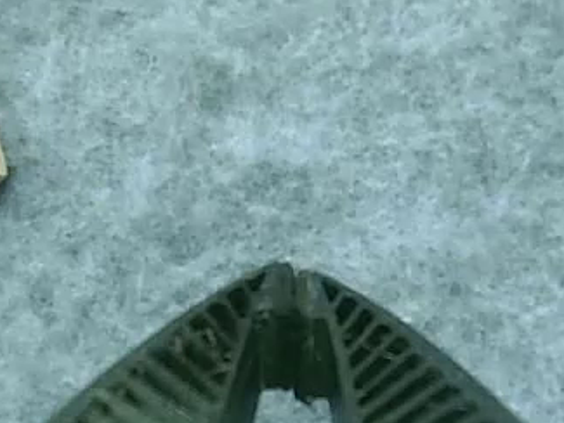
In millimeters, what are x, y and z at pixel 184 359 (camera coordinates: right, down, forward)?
(-12, 19, 103)

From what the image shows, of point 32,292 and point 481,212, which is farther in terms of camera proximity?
point 32,292

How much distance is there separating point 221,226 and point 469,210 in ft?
0.144

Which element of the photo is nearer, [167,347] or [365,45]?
[167,347]

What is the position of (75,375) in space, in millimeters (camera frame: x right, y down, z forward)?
(-37, 29, 147)

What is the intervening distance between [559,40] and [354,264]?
5.2cm

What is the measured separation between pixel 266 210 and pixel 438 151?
32 mm

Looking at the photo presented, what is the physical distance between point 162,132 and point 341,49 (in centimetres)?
3.6

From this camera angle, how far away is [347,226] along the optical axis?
0.135 metres

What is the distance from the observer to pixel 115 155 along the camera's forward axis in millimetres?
148

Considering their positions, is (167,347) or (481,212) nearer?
(167,347)

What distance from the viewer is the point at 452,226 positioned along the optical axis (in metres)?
0.131

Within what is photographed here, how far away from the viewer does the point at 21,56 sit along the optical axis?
15.4 centimetres

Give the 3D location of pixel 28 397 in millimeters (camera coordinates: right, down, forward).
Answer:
(-45, 33, 149)

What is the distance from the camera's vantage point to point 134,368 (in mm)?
102

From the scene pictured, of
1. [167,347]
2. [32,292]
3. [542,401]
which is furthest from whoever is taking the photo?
[32,292]

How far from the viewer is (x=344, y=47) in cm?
13.7

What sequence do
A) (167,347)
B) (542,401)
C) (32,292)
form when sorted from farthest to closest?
(32,292) → (542,401) → (167,347)

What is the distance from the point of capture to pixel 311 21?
139 mm

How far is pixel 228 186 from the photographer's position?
0.464 ft

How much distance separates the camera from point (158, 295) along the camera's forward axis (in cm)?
14.4
